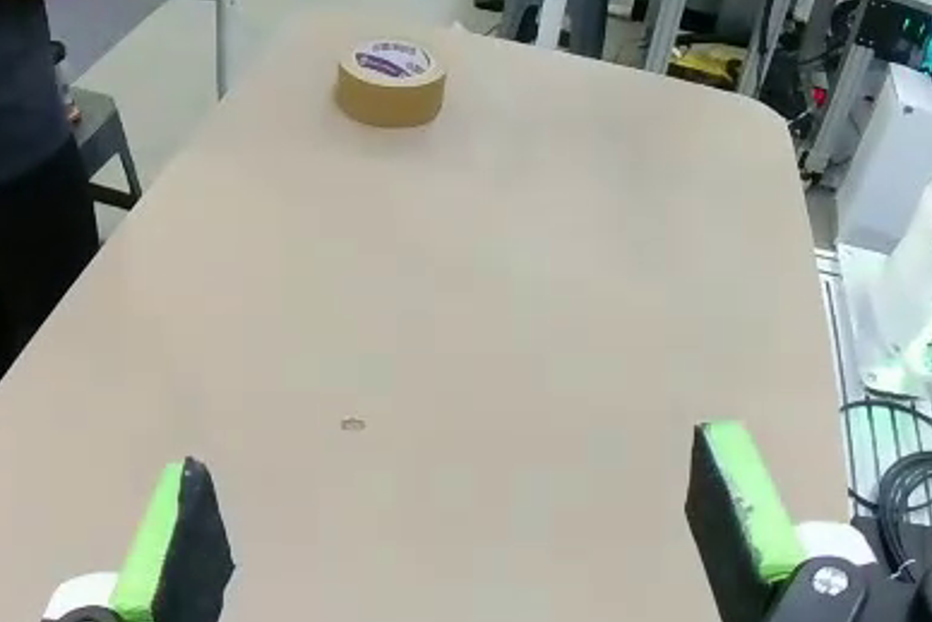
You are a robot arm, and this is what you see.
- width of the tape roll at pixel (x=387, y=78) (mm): 106
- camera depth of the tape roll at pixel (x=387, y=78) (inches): 32.7
